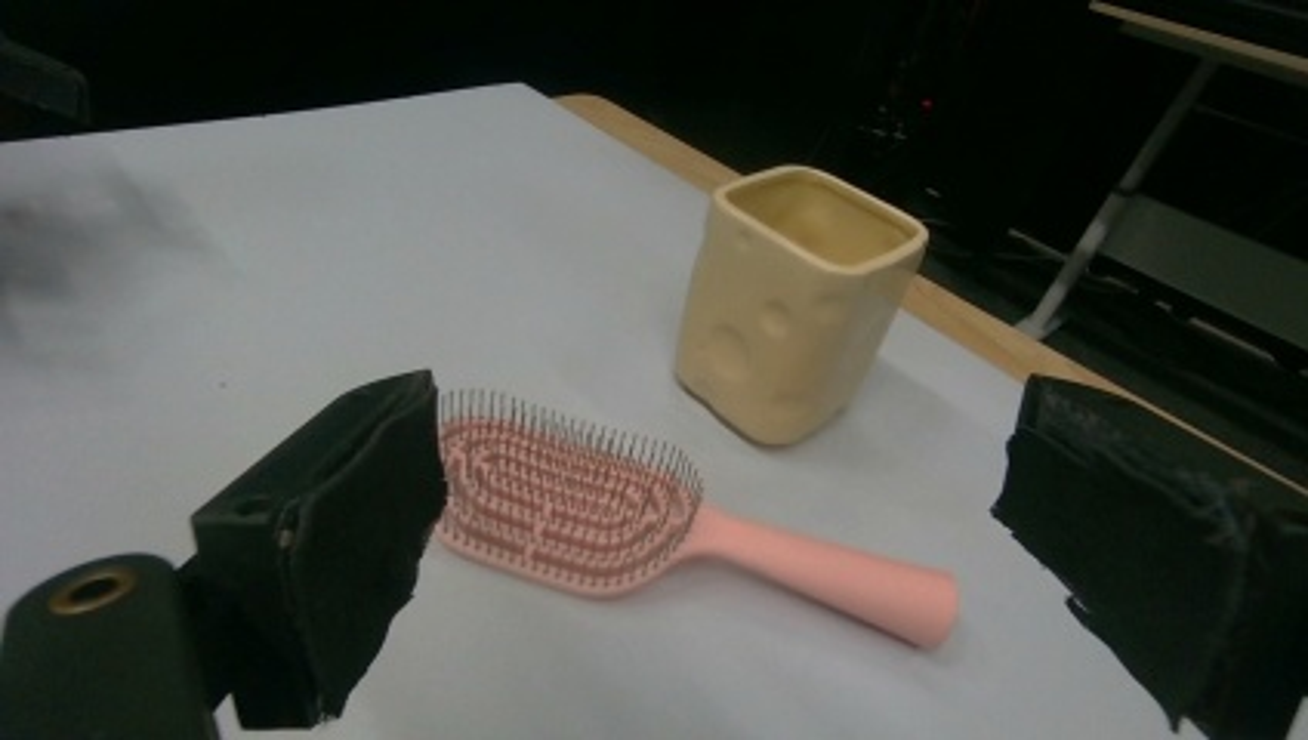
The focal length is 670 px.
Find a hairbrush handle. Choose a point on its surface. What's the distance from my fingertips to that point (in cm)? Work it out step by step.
Where the fingertips would meet: at (705, 408), depth ≈ 11.2 cm
Hairbrush handle: at (896, 593), depth ≈ 26.0 cm
Forward = object depth - fingertip depth = 26.0 - 11.2 = 14.8 cm
Right of the fingertips ≈ 8.6 cm
Down from the fingertips ≈ 8.1 cm
Distance = √(forward² + right² + down²) = √(14.8² + 8.6² + 8.1²) = 18.9 cm
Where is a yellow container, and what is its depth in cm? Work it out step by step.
Pixel: (757, 362)
Edges: (722, 418), (841, 180)
Size in pixels = √((841 - 722)² + (418 - 180)²) = 266 px
Physical size ≈ 13.4 cm
Distance from the camera = focal length · physical size / size in pixels = 670 · 13.4 / 266 = 33.8 cm
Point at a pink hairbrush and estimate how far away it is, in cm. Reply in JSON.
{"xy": [578, 513], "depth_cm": 28.0}
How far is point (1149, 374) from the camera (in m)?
1.631
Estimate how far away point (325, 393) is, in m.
0.323
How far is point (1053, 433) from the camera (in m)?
0.080
